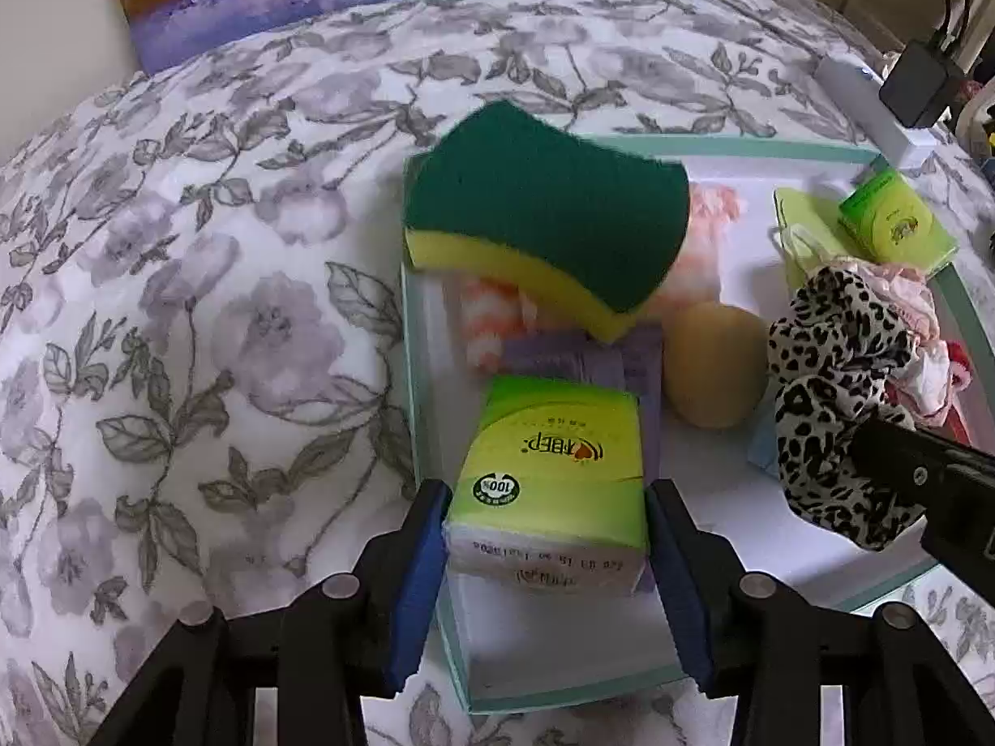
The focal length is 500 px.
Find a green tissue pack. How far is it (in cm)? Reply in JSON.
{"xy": [546, 508], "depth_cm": 10.7}
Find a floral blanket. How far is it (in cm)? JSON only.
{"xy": [150, 329], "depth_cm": 20.5}
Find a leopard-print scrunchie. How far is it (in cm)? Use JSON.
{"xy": [839, 340], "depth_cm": 13.6}
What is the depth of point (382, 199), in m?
0.241
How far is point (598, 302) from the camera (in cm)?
15.7
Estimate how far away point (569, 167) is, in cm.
17.3
